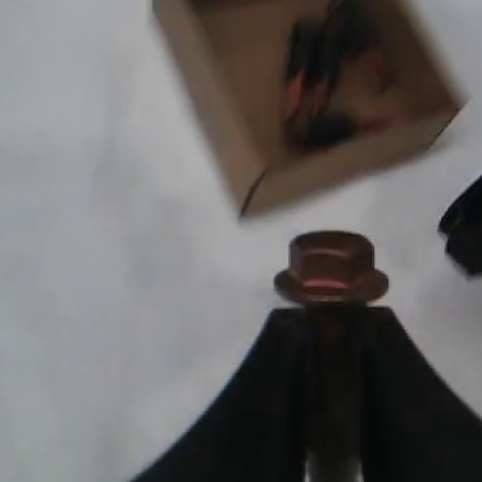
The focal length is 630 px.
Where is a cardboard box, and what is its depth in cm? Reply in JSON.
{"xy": [235, 144], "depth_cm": 37.6}
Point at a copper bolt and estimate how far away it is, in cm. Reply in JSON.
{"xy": [332, 271], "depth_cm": 10.5}
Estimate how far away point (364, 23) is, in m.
0.467
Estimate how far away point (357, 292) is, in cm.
10.5
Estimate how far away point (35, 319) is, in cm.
33.2
